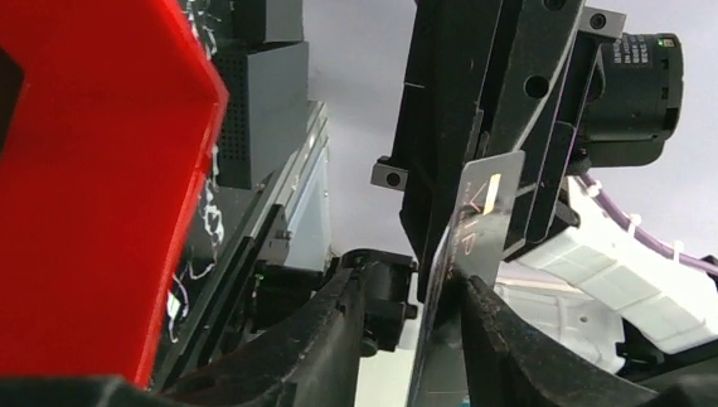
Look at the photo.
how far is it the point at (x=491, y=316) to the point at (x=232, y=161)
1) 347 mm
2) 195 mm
1)

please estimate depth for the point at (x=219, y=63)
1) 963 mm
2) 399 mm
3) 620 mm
2)

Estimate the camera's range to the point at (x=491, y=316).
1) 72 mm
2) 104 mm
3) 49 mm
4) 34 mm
2)

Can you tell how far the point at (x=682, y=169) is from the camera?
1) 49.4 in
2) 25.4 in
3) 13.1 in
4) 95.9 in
2)

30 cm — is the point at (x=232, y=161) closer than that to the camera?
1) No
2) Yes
1)

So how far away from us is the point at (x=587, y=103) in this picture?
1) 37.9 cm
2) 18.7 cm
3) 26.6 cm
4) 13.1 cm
3)

